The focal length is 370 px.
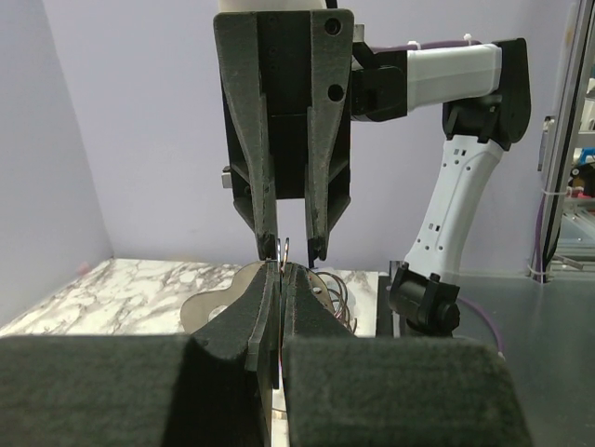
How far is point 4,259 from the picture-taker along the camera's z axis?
28.04 inches

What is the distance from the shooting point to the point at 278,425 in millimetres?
67

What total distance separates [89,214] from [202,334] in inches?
39.01

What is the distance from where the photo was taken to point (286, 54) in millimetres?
190

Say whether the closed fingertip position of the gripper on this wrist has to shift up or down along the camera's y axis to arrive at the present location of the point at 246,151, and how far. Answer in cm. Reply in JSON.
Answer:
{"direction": "up", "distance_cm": 5.4}

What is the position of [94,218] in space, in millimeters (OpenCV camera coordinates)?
(-533, -25, 935)

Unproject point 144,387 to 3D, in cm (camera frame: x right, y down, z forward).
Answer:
(-1.3, 1.4, 3.1)

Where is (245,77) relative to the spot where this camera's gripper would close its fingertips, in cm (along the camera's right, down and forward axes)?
(-2.0, -9.2, 2.7)

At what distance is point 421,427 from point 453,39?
77.4 centimetres

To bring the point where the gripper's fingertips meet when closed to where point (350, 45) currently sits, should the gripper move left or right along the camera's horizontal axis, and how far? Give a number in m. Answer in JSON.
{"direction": "right", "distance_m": 0.031}

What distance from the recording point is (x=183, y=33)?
74.8 cm

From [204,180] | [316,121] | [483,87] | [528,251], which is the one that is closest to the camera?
[316,121]

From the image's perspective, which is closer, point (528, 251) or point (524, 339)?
point (524, 339)

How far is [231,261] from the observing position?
92.4 centimetres

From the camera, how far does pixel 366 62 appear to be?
0.293 metres

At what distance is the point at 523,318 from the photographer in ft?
2.061

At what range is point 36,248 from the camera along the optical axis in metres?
0.780

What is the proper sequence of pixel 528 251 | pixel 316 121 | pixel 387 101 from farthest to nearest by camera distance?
pixel 528 251
pixel 387 101
pixel 316 121

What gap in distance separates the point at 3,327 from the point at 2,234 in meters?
0.181

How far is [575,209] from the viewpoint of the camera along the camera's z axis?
104.5 centimetres

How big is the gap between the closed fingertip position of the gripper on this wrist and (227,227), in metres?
0.765

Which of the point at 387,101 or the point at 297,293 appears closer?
the point at 297,293

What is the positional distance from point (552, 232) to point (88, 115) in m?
1.047

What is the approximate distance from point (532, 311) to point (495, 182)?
0.254 meters

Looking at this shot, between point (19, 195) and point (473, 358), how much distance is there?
92.3cm

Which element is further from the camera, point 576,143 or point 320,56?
point 576,143

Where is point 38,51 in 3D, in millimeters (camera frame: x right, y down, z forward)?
(-553, -372, 760)
